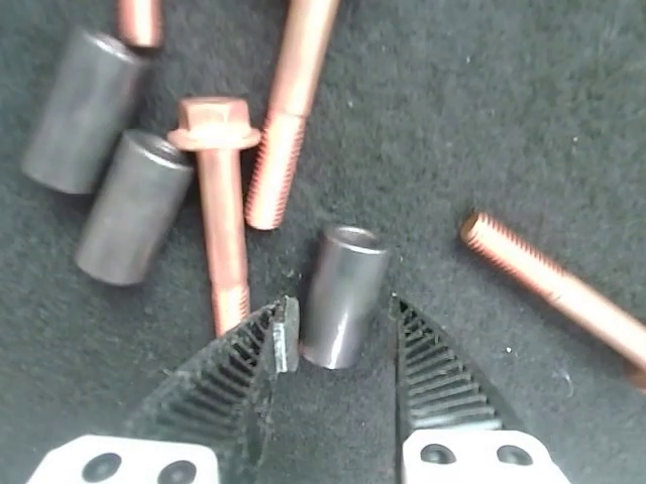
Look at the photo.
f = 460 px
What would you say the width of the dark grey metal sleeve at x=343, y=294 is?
0.019 metres.
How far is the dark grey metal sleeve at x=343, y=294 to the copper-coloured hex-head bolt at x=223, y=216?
0.038 metres.
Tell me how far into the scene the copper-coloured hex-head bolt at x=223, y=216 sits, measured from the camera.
0.118 metres.
